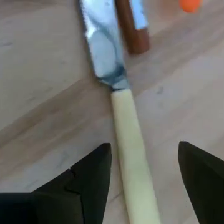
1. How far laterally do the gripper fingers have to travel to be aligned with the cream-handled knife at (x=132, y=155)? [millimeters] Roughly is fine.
6 mm to the left.
